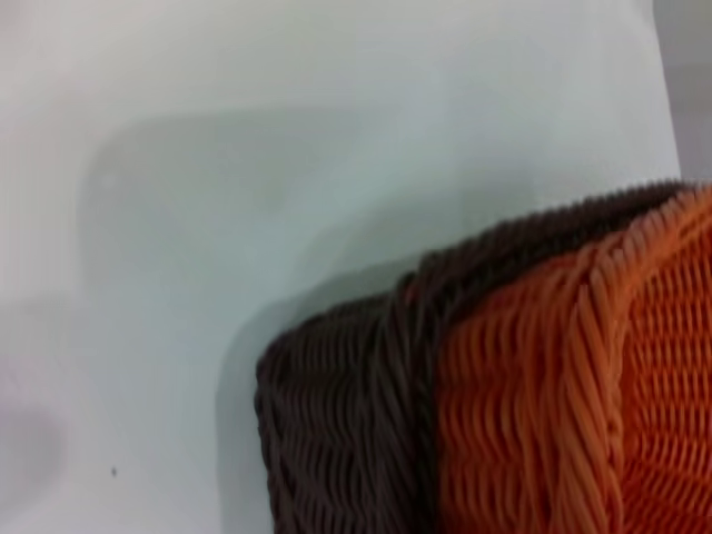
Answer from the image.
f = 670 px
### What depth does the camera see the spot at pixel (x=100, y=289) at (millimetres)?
210 millimetres from the camera.

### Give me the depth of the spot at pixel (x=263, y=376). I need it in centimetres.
Around 24.7 centimetres.

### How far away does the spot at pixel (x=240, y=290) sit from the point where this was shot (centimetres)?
It's about 24.8 centimetres away.

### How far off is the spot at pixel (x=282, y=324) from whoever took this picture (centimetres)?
I'd estimate 26.3 centimetres.

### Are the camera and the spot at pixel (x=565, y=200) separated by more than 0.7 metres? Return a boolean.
False

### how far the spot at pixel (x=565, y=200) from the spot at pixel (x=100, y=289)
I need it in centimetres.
About 30.5 centimetres.

